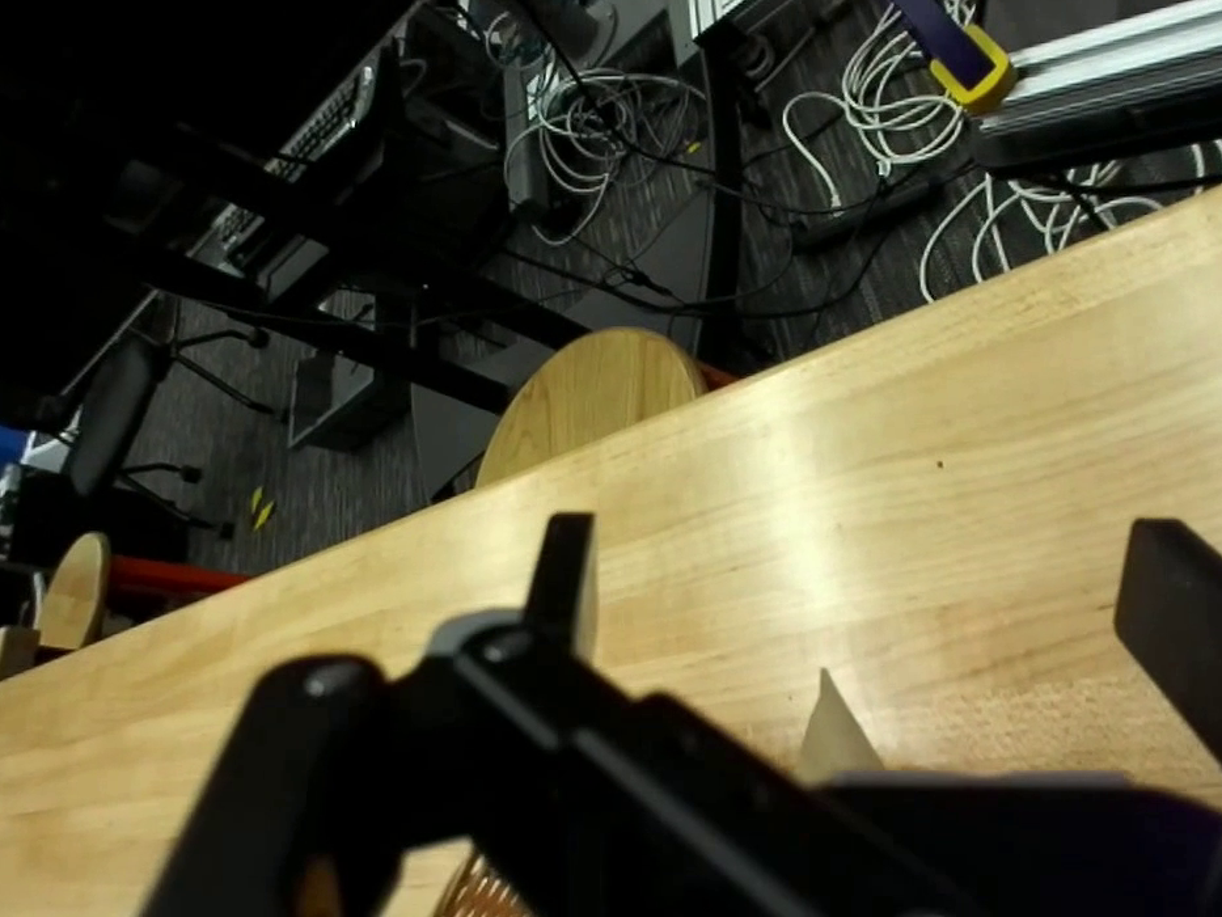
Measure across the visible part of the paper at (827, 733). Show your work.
True size ~ 1.5 cm
Edges: (799, 750), (854, 718)
Size in the image = sqrt((854 - 799)**2 + (750 - 718)**2) = 64 px
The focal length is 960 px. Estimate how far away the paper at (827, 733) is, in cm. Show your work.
Depth = focal length * true size / size in the image = 960 * 1.5 / 64 = 22.5 cm
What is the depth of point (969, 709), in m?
0.278
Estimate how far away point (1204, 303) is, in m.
0.265
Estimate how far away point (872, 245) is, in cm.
156.2
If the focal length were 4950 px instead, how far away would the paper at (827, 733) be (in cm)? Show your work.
Depth = focal length * true size / size in the image = 4950 * 1.5 / 64 = 116.0 cm
